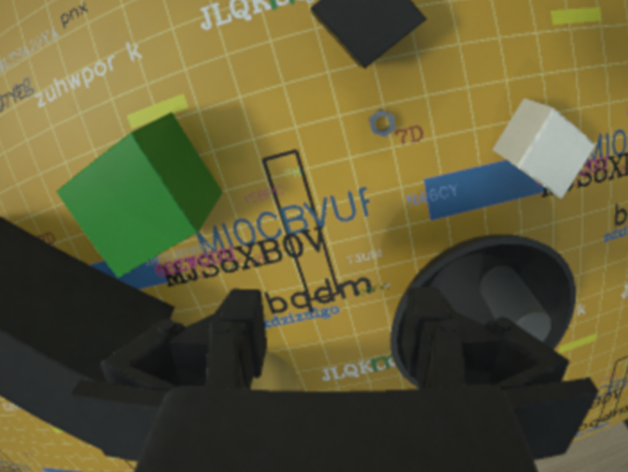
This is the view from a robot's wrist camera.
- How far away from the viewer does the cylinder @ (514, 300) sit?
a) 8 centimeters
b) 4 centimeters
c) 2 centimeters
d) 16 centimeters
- d)
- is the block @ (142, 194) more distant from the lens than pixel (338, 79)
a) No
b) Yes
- a)
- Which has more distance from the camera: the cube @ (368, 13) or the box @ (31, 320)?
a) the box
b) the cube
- a)
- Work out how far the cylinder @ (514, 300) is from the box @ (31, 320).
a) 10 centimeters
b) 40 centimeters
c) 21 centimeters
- c)
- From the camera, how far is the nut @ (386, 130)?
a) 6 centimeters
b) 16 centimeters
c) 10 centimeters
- b)
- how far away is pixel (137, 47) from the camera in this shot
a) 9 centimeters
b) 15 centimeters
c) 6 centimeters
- b)
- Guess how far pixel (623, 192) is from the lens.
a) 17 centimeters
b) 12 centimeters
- a)
